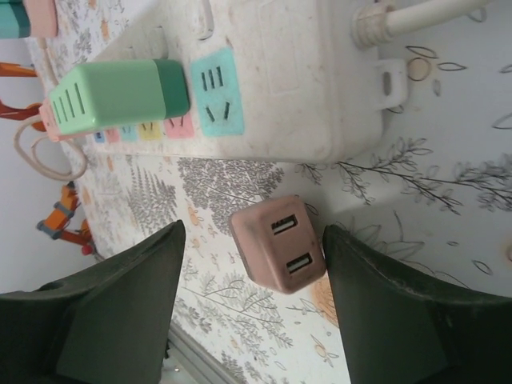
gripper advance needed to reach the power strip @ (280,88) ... 0.013 m
